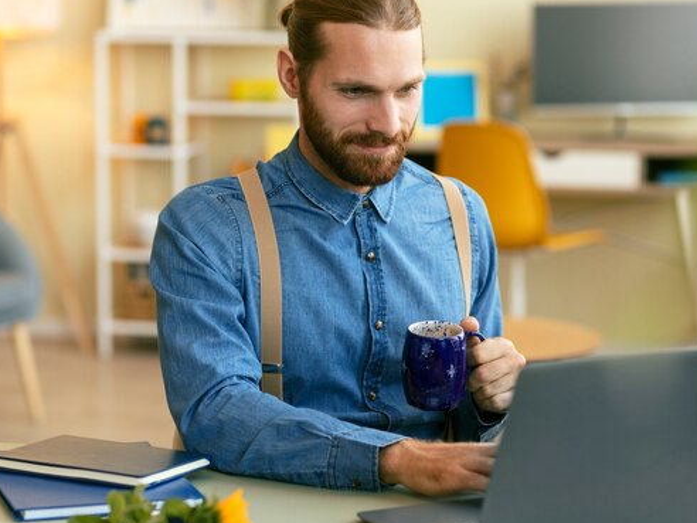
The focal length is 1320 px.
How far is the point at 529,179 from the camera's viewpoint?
4357 millimetres

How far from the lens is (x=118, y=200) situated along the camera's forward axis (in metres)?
5.43

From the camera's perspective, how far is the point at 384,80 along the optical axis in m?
1.54

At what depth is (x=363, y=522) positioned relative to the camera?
1216mm

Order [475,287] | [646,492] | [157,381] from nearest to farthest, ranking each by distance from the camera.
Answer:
[646,492], [475,287], [157,381]

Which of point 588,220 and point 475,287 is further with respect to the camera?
point 588,220

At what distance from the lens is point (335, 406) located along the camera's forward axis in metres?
1.65

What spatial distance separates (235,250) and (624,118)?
3.76m

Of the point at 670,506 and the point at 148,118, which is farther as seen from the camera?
the point at 148,118

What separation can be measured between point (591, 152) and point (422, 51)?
3.15 metres

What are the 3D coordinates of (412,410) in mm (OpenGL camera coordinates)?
(79, -183, -1632)

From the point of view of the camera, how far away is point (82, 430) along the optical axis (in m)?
4.02

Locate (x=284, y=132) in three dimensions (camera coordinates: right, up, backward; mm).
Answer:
(-252, 504, -5170)

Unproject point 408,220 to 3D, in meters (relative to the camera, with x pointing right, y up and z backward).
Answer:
(0.08, 0.05, -1.73)

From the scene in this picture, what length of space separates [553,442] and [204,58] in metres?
4.47

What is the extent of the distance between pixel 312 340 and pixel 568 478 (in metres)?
0.64

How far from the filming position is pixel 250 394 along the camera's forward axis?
56.7 inches

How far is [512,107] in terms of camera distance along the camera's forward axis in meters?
5.12

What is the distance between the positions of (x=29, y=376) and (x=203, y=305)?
274 centimetres

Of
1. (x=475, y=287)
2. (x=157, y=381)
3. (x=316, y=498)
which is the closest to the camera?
(x=316, y=498)

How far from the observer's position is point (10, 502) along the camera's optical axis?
121 cm

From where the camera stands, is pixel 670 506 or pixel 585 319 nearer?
pixel 670 506

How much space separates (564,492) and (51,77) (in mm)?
4663
